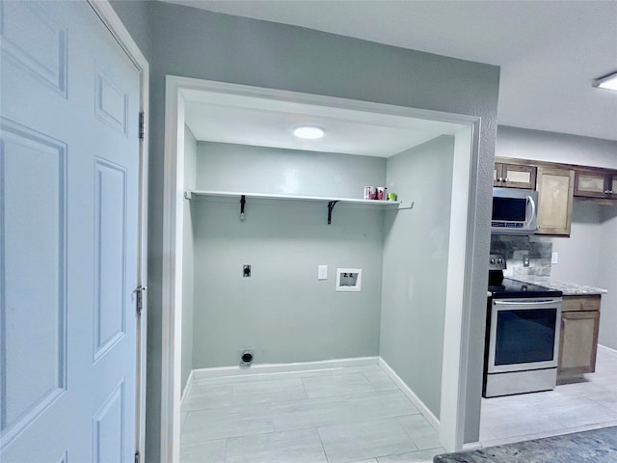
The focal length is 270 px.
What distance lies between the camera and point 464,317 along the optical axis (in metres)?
1.71

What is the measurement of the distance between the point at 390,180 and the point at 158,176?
2280 millimetres

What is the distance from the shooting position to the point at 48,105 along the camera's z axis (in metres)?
0.67

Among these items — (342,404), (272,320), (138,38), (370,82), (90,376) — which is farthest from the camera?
(272,320)

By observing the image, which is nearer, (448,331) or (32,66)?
(32,66)

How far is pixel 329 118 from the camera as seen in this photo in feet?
5.43

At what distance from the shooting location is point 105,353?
0.95 m

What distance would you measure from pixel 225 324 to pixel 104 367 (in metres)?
1.76

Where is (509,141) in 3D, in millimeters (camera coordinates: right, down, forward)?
(2117, -949, 2822)

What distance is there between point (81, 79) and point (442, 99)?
173 cm

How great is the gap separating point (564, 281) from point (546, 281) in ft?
1.72

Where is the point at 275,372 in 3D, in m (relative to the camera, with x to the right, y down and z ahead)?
(-0.34, 1.44, 2.73)

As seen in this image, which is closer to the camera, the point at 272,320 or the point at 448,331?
the point at 448,331

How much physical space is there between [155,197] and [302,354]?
2202mm

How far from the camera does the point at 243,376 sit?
2.64 metres

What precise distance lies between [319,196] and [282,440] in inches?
81.9

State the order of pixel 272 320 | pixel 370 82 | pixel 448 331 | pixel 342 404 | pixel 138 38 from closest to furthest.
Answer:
pixel 138 38, pixel 370 82, pixel 448 331, pixel 342 404, pixel 272 320

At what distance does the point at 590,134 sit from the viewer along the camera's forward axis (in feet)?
9.68

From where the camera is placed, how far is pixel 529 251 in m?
3.09

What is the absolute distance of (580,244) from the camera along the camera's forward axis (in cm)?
340

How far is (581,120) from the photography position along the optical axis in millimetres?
2529

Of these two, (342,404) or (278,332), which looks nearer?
(342,404)

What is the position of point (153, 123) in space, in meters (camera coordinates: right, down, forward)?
(-0.76, -0.53, 1.31)
